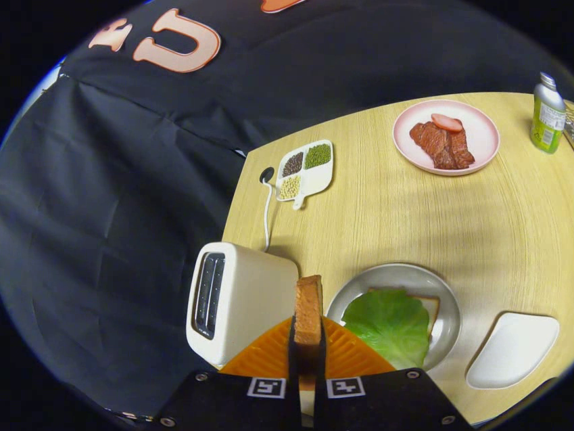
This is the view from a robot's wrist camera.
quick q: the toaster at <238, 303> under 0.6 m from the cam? Yes.
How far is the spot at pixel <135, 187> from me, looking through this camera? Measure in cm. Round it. 80 cm, roughly.
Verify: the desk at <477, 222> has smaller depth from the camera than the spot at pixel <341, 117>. Yes.
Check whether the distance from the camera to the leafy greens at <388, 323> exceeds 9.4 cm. Yes.
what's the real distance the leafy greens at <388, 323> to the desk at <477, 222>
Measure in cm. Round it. They're about 21 cm apart.
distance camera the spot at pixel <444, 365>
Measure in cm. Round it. Maybe 17 cm.
